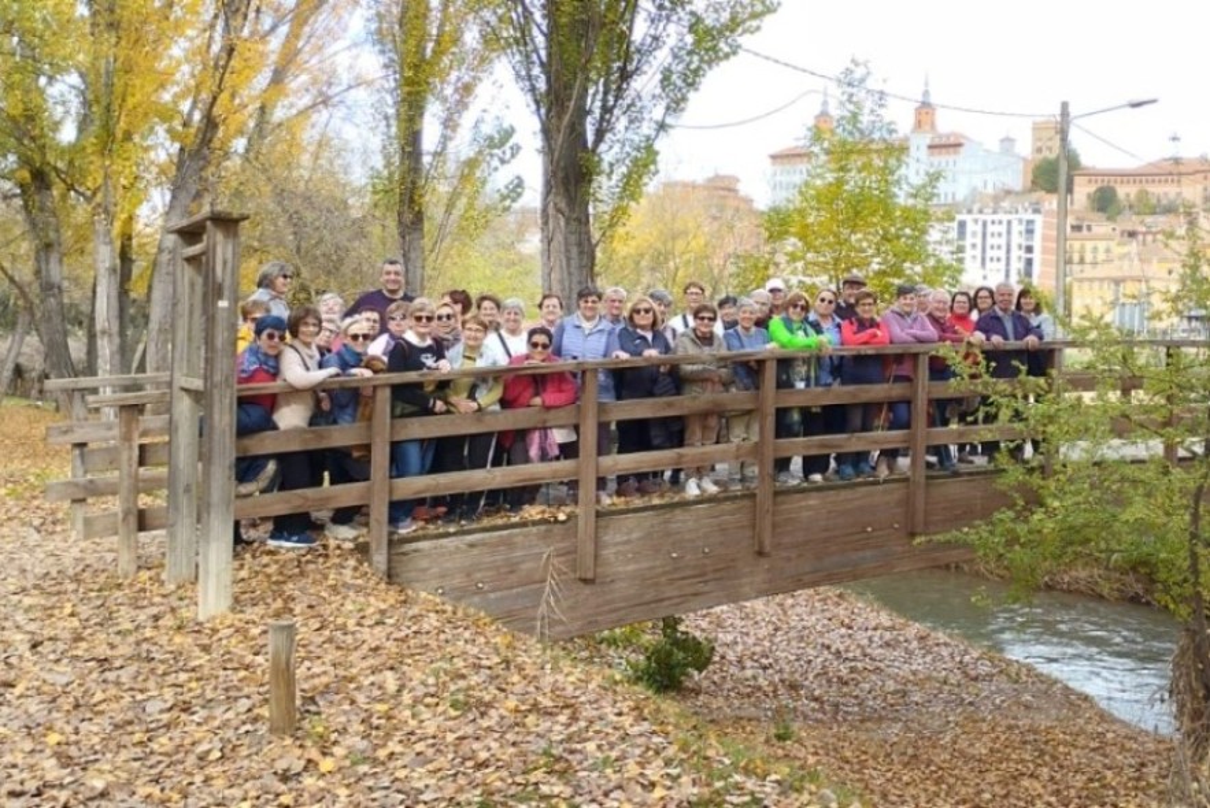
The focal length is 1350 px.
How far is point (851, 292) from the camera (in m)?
11.23
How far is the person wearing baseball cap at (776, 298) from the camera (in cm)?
1090.6
